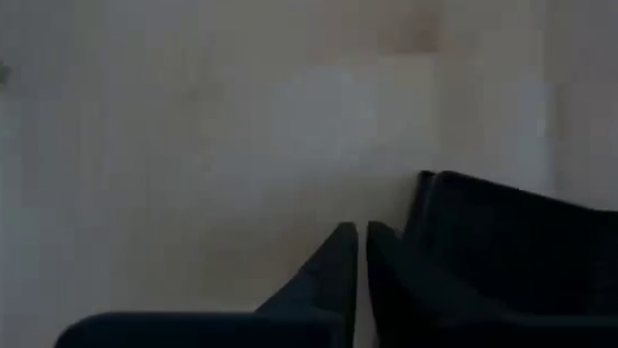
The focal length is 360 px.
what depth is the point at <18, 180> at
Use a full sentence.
In this image, the depth of the point at <18, 180> is roughly 154 millimeters.

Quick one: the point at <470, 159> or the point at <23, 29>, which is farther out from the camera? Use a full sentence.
Comparing the point at <470, 159> and the point at <23, 29>, the more distant object is the point at <23, 29>.

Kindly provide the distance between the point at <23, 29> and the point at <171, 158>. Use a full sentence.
The distance from the point at <23, 29> to the point at <171, 158> is 85 millimeters.

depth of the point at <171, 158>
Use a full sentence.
The distance between the lens and the point at <171, 158> is 148 millimeters.

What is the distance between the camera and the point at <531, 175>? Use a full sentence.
As far as I can tell, the point at <531, 175> is 133 millimeters from the camera.

